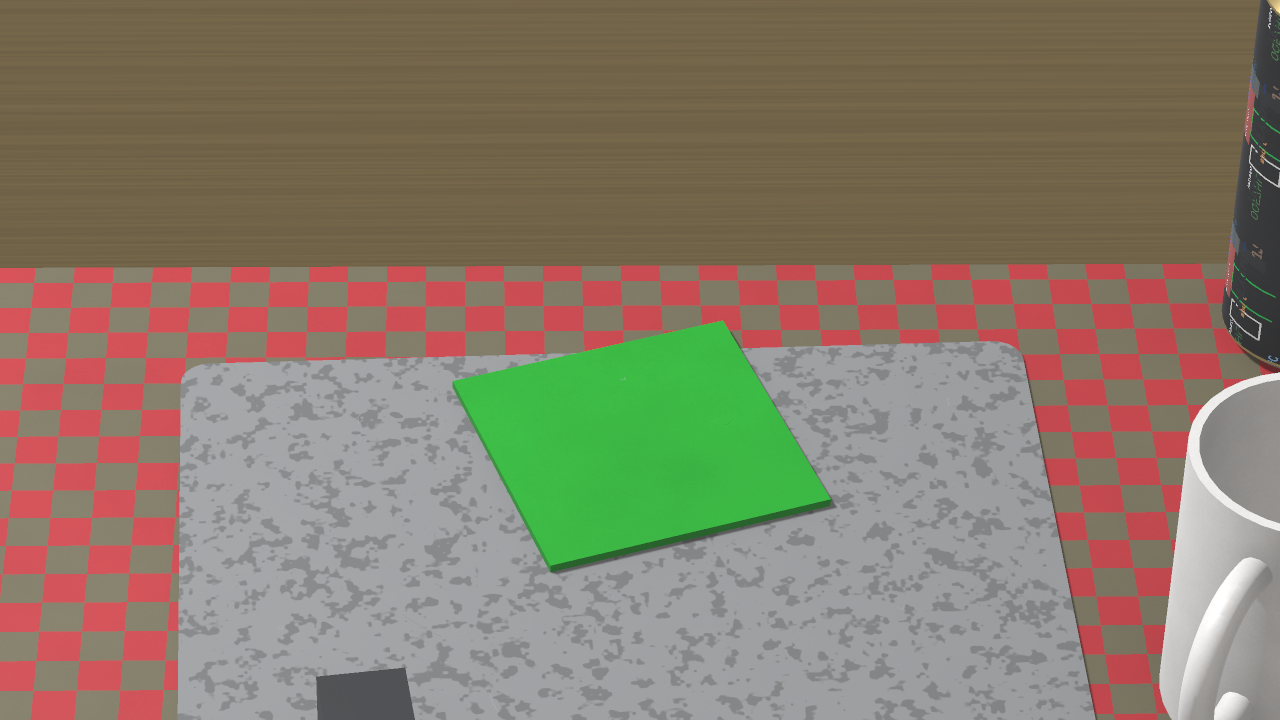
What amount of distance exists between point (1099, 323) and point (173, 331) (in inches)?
11.37

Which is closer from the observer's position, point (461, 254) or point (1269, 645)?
point (1269, 645)

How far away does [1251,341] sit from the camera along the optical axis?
1.480 m

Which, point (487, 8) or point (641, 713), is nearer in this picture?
point (641, 713)

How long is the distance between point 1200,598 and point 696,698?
148 millimetres

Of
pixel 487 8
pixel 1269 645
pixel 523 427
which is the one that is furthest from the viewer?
pixel 487 8

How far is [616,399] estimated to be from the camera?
146.1 cm

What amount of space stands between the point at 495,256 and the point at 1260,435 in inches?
26.27

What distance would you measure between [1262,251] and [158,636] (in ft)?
1.165

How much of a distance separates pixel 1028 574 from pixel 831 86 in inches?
21.42

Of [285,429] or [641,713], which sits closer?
[641,713]

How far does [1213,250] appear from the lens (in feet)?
6.503

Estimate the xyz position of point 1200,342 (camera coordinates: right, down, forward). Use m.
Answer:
(0.175, -0.005, 1.493)

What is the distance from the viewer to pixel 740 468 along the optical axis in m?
1.437

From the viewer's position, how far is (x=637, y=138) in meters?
1.936

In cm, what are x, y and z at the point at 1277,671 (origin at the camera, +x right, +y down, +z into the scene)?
(17.6, 8.6, 132.2)

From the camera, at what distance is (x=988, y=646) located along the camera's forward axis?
1.384m

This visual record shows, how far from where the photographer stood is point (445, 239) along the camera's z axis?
1967 mm

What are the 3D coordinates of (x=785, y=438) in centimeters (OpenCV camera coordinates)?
(4.4, 2.4, 144.8)

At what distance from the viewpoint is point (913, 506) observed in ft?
4.691

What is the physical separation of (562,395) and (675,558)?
78 mm

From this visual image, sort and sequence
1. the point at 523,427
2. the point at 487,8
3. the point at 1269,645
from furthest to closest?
the point at 487,8 > the point at 523,427 > the point at 1269,645

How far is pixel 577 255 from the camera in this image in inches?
77.72
